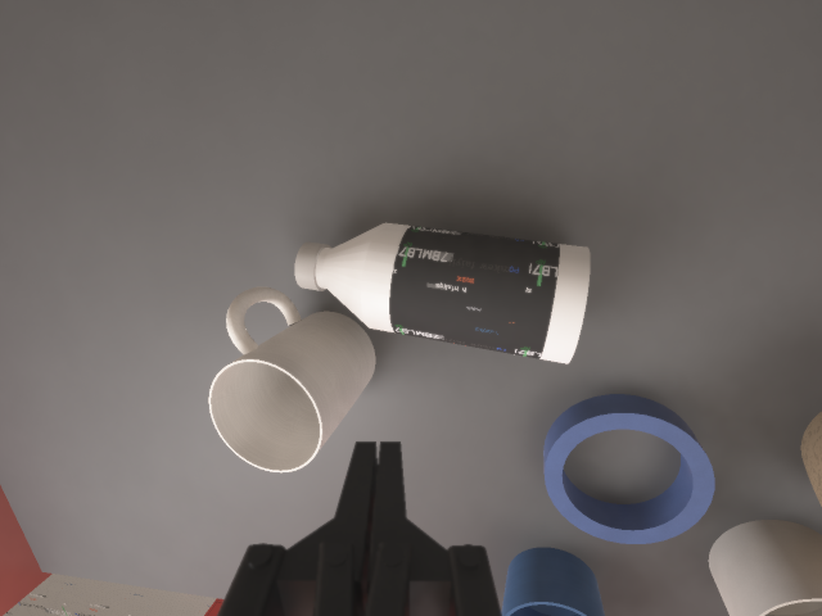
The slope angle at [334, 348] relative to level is 89 deg.
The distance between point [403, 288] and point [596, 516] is 0.211m.
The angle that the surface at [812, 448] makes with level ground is 76 deg.
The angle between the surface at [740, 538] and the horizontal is 90 deg.
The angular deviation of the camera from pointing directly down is 23 deg.
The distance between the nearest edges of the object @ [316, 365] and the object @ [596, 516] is 0.132m.
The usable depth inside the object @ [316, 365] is 0.089m.
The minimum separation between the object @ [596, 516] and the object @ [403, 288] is 0.047m.
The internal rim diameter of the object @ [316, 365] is 0.071m.
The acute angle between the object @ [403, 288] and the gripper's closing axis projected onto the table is 5 deg.
